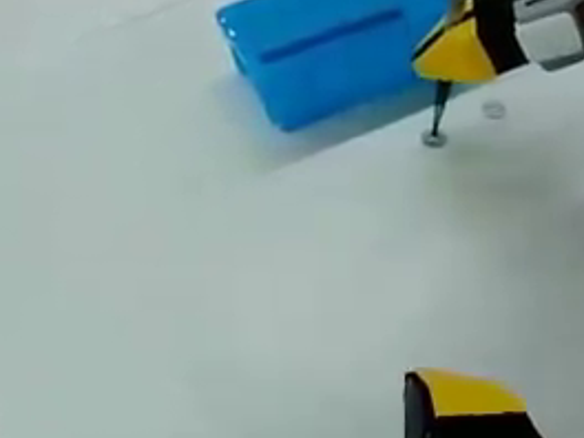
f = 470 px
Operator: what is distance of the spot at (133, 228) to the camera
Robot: 26.9 centimeters
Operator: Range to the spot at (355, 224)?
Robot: 24.6 centimeters
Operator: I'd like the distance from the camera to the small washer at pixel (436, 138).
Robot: 27.7 centimeters
